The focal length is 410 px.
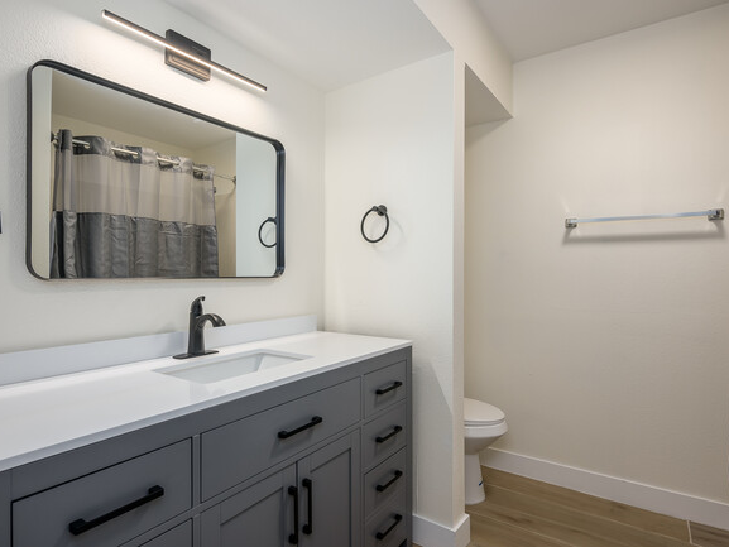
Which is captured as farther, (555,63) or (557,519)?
(555,63)

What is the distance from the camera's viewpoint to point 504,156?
257cm

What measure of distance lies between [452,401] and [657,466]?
1221 millimetres

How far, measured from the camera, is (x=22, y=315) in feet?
4.00

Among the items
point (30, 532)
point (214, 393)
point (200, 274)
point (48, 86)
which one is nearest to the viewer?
point (30, 532)

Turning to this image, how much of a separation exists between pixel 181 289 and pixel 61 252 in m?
0.41

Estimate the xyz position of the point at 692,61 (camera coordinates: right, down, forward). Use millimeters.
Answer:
(1635, -1056, 2022)

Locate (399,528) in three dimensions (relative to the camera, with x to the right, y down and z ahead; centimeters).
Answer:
(15, 108, 175)

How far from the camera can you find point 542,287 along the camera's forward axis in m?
2.45

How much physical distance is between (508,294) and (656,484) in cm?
122

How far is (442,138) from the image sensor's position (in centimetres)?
187

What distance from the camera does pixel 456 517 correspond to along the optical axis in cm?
184

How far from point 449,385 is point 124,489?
4.36 feet

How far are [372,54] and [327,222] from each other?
859mm

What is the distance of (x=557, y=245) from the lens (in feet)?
7.85

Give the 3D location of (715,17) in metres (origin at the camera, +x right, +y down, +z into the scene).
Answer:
(1.70, -1.24, 1.96)

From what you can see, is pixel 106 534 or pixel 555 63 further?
pixel 555 63

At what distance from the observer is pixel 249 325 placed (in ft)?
6.01

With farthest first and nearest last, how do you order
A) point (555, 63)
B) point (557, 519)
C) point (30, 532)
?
1. point (555, 63)
2. point (557, 519)
3. point (30, 532)

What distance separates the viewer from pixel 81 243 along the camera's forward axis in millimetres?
1347

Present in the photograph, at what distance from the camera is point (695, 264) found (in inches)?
79.5

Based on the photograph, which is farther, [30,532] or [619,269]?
[619,269]

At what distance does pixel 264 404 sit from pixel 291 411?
0.11m
